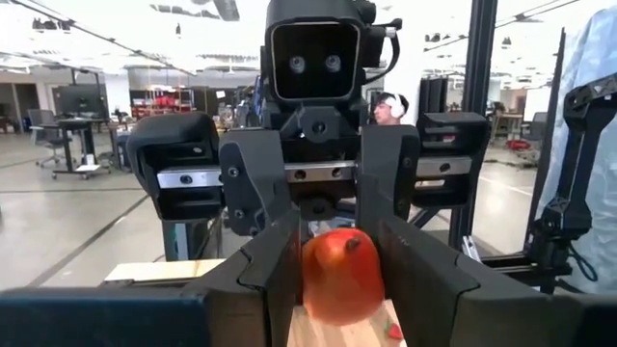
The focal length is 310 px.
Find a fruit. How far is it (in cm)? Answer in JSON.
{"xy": [341, 270], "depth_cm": 9.3}
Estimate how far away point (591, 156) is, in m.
0.65
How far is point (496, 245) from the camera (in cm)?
273.8
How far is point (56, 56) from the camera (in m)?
4.89
